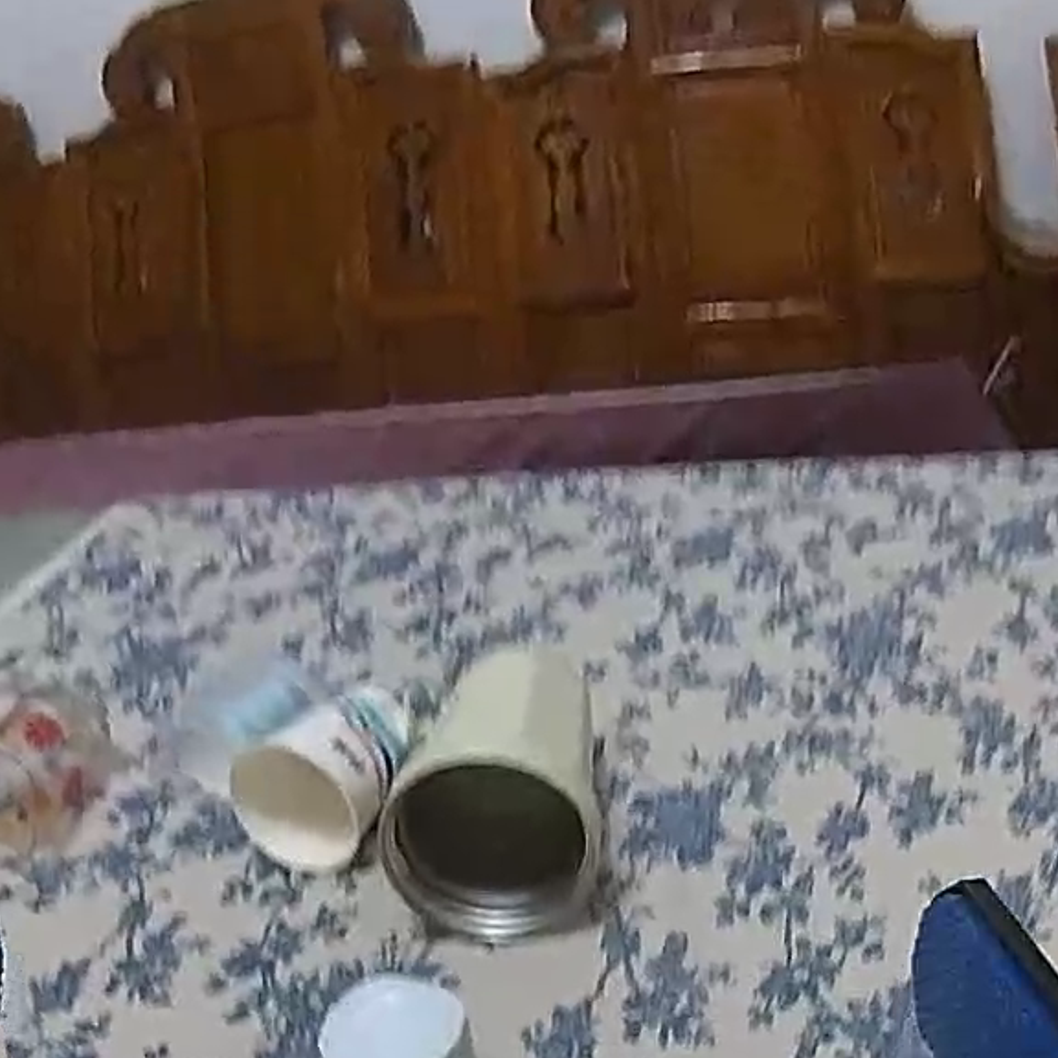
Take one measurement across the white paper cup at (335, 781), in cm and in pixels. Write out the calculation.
Real size ≈ 9.5 cm
Endpoints: (250, 838), (409, 733)
Size in pixels = √((409 − 250)² + (838 − 733)²) = 191 px
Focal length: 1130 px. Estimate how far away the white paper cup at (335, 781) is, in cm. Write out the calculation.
Depth = focal length × real size / size in pixels = 1130 × 9.5 / 191 = 56.2 cm
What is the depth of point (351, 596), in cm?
80.8
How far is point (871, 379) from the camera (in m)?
1.40
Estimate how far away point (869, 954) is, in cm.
42.2
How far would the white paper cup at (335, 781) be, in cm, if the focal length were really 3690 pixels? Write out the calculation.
Depth = focal length × real size / size in pixels = 3690 × 9.5 / 191 = 183.5 cm
